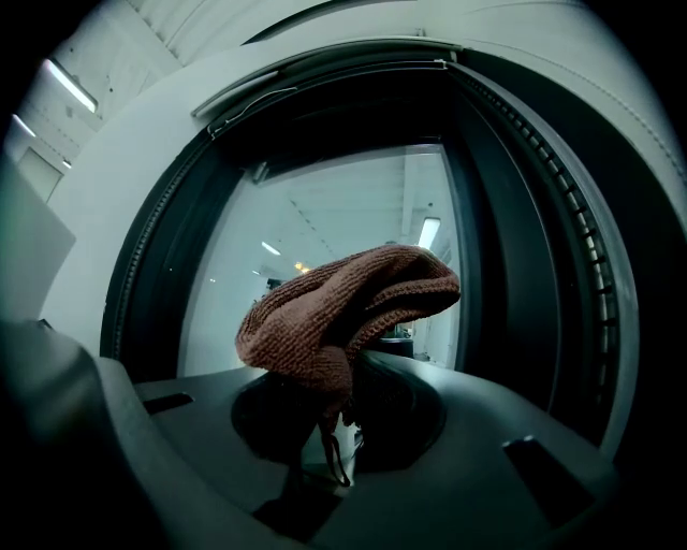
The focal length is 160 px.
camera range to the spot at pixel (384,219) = 228.7 cm
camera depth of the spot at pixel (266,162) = 48.4 cm
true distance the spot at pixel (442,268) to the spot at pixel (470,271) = 14.9 cm
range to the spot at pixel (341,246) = 338.6 cm
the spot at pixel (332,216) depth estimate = 248.8 cm
